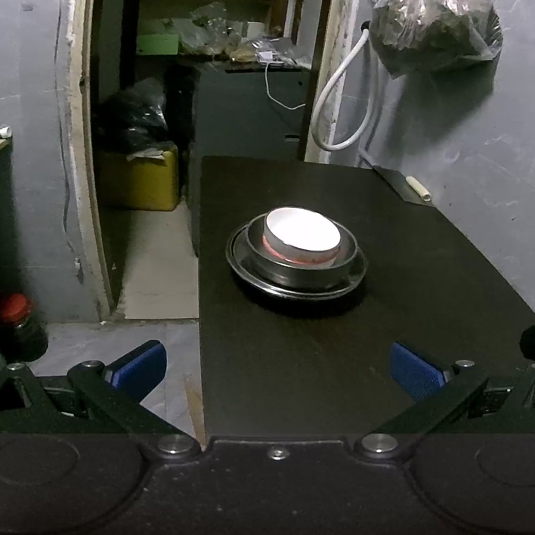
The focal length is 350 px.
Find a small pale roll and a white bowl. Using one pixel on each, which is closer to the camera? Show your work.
Small pale roll: at (412, 181), depth ≈ 74.6 cm
White bowl: at (301, 235), depth ≈ 37.1 cm
Depths: 37.1 < 74.6
Closer to the camera: white bowl
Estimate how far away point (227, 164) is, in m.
0.702
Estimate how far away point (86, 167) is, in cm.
91.7
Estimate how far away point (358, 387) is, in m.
0.301
